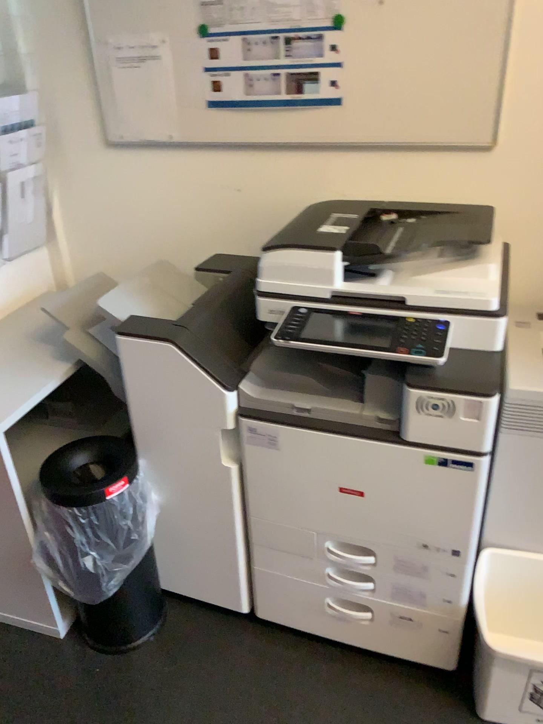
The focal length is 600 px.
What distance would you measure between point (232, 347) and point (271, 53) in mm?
841

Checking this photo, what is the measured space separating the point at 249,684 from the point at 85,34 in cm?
197

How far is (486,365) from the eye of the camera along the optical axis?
1253mm

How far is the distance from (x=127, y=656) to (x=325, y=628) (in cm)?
58

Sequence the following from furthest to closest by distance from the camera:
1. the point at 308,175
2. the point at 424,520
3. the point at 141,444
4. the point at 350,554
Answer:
the point at 308,175 → the point at 141,444 → the point at 350,554 → the point at 424,520

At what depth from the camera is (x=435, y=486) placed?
4.43 ft

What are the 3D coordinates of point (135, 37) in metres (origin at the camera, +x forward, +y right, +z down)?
(1.78, -0.40, -0.94)

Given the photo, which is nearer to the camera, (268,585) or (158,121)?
(268,585)

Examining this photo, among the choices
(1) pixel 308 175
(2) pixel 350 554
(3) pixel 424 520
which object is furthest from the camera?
(1) pixel 308 175

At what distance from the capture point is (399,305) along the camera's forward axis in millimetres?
1381

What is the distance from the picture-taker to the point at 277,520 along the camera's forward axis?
1588mm

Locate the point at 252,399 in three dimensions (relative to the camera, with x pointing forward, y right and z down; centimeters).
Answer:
(147, -5, 11)

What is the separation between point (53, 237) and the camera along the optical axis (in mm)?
2135

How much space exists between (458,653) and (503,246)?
1.14m

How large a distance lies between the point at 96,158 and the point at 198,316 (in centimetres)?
83

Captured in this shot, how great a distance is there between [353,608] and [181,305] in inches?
37.7

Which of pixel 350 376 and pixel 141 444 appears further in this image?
pixel 141 444

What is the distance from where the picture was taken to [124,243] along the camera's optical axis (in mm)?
2150

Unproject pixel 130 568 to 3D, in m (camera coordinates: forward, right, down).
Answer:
(1.64, -0.38, 0.59)

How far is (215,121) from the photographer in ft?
5.97

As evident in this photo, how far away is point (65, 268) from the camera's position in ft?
7.32

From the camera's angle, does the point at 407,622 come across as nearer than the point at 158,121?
Yes

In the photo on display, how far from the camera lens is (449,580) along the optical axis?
4.82 ft
